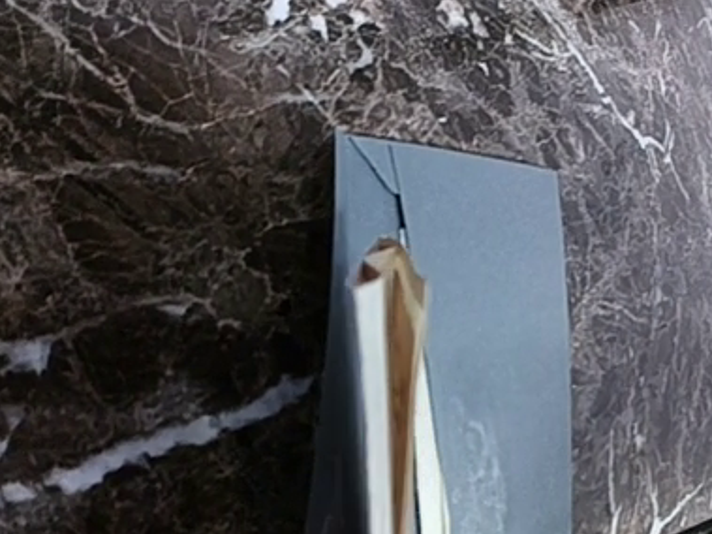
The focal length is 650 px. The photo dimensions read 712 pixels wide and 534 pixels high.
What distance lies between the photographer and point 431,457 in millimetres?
176

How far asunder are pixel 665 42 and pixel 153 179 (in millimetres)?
377

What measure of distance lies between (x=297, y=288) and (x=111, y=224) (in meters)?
0.048

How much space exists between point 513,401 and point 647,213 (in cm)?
16.7

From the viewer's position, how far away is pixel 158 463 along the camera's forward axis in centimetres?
12.3

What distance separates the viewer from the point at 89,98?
0.388 feet

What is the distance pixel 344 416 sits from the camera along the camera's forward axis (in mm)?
160

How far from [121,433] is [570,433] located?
0.608 feet

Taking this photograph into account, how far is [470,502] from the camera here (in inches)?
7.32

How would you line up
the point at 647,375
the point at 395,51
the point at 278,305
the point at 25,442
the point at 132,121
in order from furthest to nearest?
the point at 647,375
the point at 395,51
the point at 278,305
the point at 132,121
the point at 25,442

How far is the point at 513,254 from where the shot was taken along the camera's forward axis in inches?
8.44

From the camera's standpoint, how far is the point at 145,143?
0.416 feet

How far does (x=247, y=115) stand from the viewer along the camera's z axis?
0.145m

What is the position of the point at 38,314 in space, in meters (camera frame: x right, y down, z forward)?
(-0.058, 0.008, 0.109)

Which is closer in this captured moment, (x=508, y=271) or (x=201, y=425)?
(x=201, y=425)

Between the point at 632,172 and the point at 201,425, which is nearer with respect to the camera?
the point at 201,425

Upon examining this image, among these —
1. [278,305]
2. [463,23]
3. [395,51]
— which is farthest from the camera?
[463,23]

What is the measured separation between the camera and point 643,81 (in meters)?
0.335

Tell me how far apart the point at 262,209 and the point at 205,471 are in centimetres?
6.0

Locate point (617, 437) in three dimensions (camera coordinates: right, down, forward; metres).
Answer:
(0.122, 0.078, 0.277)

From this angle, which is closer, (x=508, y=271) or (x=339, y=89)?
(x=339, y=89)

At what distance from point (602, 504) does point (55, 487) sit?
0.240m

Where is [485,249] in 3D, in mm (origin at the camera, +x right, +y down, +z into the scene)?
(41, -6, 202)
